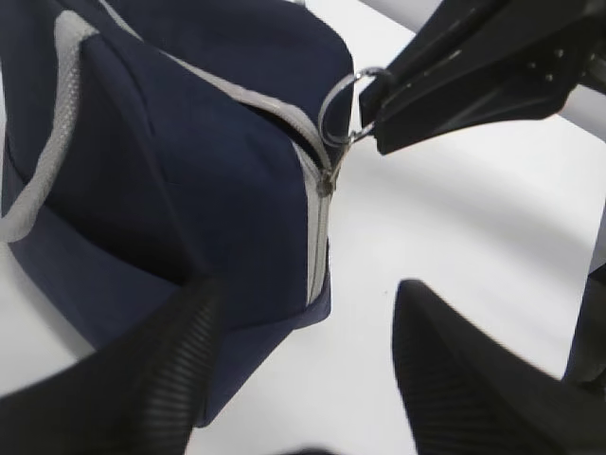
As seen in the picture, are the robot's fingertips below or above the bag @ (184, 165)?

Below.

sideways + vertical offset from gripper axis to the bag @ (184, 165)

Left 1.8 inches; up 1.1 inches.

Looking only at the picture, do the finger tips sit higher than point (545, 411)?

Yes.

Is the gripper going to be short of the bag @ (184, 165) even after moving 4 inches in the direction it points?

No.

